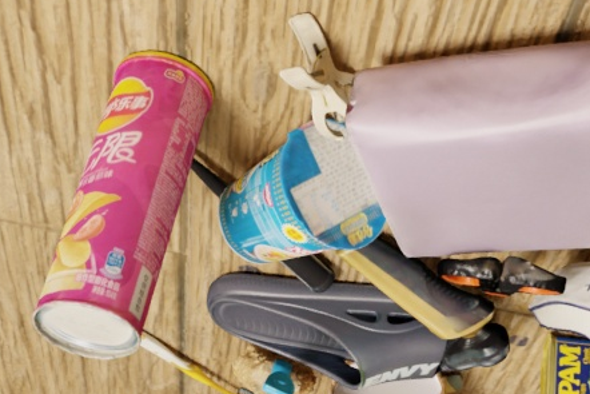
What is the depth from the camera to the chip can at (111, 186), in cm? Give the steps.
Opposite edges: (177, 56), (76, 355)
True span across the line of sight ≈ 21.3 cm
Span in pixels = √((177 - 76)² + (355 - 56)²) = 316 px
Focal length ≈ 1220 px
Depth = focal length · true span / span in pixels = 1220 · 21.3 / 316 = 82.2 cm
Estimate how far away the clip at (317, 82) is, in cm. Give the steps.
Opposite edges: (296, 14), (341, 136)
True span across the line of sight ≈ 8.8 cm
Span in pixels = √((341 - 296)² + (136 - 14)²) = 130 px
Depth = focal length · true span / span in pixels = 1220 · 8.8 / 130 = 82.6 cm
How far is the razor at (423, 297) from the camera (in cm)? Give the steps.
Opposite edges: (378, 238), (493, 365)
True span across the line of sight ≈ 14.3 cm
Span in pixels = √((493 - 378)² + (365 - 238)²) = 171 px
Depth = focal length · true span / span in pixels = 1220 · 14.3 / 171 = 102.0 cm
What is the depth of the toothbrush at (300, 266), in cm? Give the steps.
Opposite edges: (191, 166), (332, 285)
True span across the line of sight ≈ 14.9 cm
Span in pixels = √((332 - 191)² + (285 - 166)²) = 185 px
Depth = focal length · true span / span in pixels = 1220 · 14.9 / 185 = 98.3 cm
